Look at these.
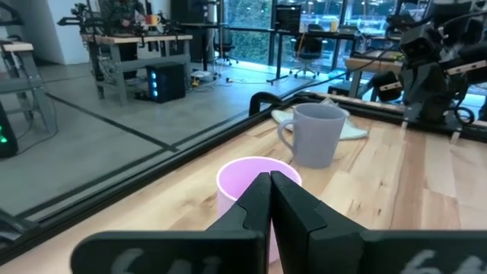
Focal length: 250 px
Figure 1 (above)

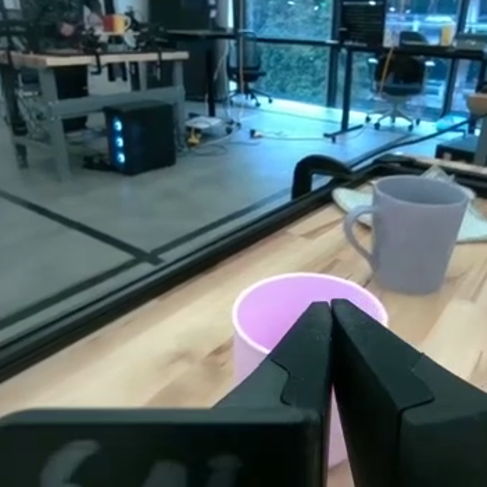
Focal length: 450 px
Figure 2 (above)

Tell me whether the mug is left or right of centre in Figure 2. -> right
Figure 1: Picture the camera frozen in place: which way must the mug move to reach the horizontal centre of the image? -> left
